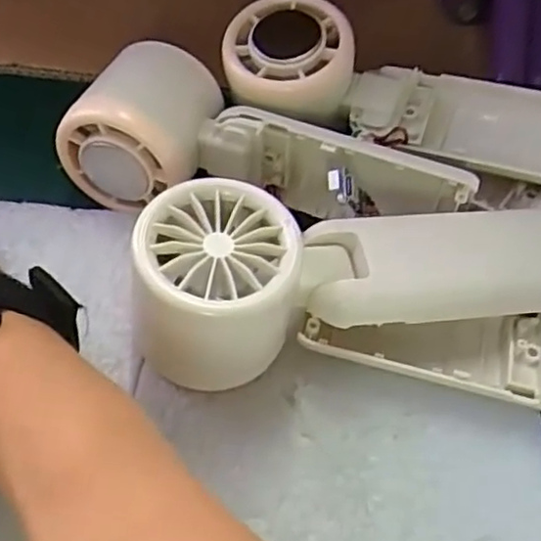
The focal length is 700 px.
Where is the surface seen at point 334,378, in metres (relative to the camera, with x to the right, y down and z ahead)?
(0.023, 0.039, 0.255)

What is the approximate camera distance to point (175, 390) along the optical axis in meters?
0.247

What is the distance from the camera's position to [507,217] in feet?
0.876

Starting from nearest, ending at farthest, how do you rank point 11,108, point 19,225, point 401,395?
point 401,395
point 19,225
point 11,108

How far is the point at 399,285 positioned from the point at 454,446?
5.9 centimetres

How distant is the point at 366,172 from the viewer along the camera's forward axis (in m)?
0.273

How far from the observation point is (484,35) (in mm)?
395

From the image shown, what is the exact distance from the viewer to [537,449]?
243 mm

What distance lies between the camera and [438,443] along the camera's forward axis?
0.799 ft

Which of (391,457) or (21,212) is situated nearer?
(391,457)

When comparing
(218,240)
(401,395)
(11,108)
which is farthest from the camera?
(11,108)

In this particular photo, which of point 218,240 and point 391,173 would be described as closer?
point 218,240

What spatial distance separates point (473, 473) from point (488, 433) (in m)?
0.015

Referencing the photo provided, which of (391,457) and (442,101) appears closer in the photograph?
(391,457)

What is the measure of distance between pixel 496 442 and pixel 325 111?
6.03 inches

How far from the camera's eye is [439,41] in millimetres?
407

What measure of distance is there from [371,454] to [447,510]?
0.030 meters

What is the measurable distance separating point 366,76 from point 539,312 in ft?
0.411

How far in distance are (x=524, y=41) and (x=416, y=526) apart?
27.0cm

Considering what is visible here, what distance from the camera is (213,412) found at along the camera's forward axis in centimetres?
24.6

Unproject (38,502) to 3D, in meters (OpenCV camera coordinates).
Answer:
(-0.051, 0.051, 0.154)

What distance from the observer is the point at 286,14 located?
0.301 m

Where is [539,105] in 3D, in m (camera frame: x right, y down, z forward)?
(0.116, -0.071, 0.300)
